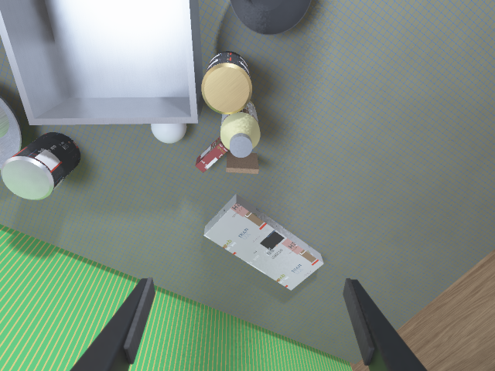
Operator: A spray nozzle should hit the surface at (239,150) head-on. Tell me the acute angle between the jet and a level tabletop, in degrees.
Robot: 90
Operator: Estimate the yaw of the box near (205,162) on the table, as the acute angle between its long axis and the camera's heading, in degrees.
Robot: 50
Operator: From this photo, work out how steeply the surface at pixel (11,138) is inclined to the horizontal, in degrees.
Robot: 38
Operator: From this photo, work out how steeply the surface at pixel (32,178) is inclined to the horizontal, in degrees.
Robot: 0
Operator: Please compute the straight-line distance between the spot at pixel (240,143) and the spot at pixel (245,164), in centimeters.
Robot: 12.8
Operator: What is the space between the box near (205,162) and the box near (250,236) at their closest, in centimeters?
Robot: 8.4
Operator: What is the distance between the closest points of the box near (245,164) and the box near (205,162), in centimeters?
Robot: 1.0
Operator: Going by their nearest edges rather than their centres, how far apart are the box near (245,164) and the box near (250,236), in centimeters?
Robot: 7.8
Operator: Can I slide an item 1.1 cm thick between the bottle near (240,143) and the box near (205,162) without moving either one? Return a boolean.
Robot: True
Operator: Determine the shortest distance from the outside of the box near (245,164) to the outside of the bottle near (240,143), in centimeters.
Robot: 4.3
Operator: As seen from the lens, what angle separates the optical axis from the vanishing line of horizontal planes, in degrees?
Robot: 61
